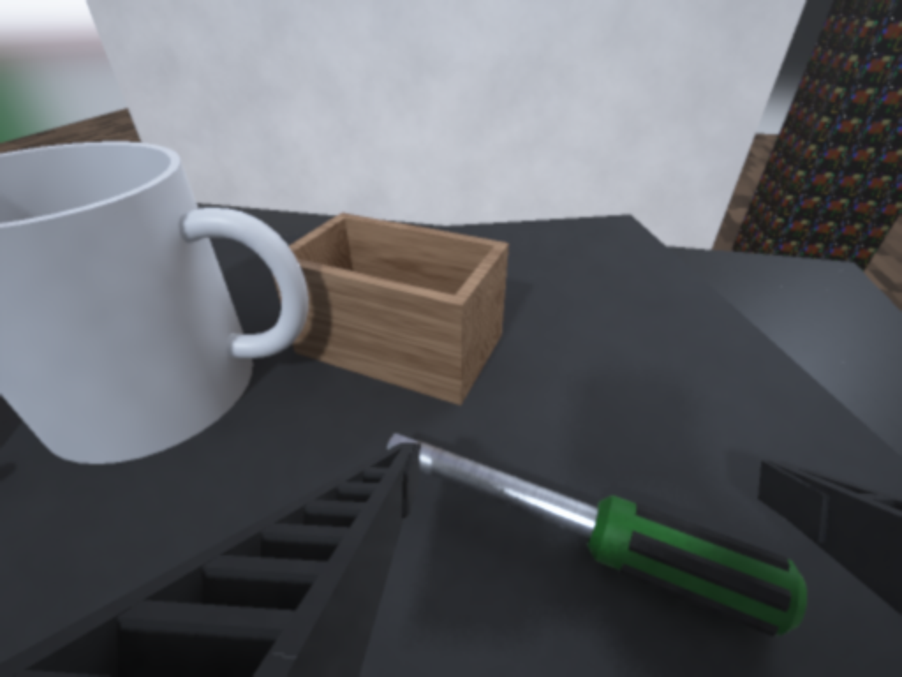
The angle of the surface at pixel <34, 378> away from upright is 0 deg.
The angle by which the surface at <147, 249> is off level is 90 deg.
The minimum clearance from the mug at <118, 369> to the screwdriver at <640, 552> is 5.9 centimetres.
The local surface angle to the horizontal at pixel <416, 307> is 90 deg.
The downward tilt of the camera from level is 38 deg.
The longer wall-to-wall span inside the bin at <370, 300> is 7.9 centimetres.
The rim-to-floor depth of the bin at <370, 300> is 4.7 centimetres.
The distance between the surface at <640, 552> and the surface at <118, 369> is 17.5 centimetres.
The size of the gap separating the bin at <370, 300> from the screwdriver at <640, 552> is 3.2 centimetres.
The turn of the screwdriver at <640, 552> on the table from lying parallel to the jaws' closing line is 21 deg.
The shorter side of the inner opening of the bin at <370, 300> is 4.4 centimetres.
